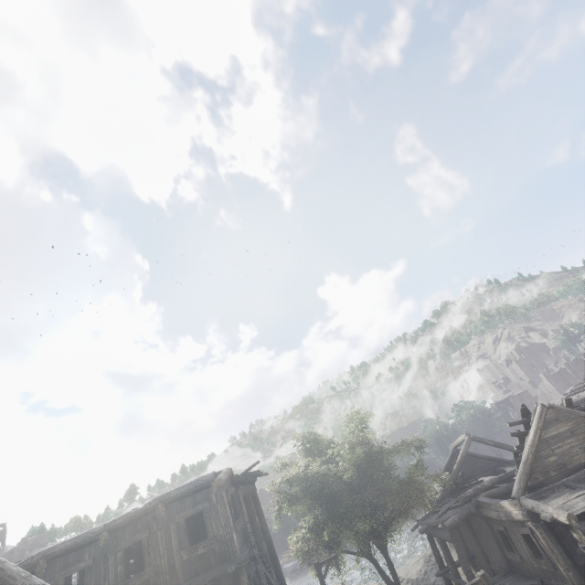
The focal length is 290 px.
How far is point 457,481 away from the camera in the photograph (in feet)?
70.0

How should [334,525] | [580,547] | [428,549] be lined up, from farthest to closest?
[428,549], [334,525], [580,547]

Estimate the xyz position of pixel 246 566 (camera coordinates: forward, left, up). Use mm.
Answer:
(11102, 1752, -10390)

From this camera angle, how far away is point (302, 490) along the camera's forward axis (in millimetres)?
21062

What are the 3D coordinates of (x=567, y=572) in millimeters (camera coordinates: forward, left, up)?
(11531, -10829, -11045)

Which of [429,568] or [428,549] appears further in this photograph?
[428,549]

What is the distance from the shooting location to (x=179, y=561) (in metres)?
10.6

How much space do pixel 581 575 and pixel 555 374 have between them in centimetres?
6754

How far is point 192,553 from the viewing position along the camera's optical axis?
10.6 m

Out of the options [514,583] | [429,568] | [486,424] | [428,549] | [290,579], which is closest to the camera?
[514,583]

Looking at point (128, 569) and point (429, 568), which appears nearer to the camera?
point (128, 569)

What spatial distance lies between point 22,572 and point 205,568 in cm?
574

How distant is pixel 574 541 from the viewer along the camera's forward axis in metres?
14.0

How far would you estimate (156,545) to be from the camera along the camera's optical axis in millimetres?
10898

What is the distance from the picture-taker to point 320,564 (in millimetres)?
18328

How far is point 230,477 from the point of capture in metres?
13.7

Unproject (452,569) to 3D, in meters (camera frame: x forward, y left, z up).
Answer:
(16.98, -9.26, -16.06)

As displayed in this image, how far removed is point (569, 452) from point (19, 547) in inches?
4659

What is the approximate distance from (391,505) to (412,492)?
10.7 feet

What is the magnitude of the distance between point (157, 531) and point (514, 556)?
17046 mm

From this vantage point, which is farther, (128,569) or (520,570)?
(520,570)

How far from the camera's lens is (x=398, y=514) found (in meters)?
20.1

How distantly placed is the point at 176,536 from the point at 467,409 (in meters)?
68.6
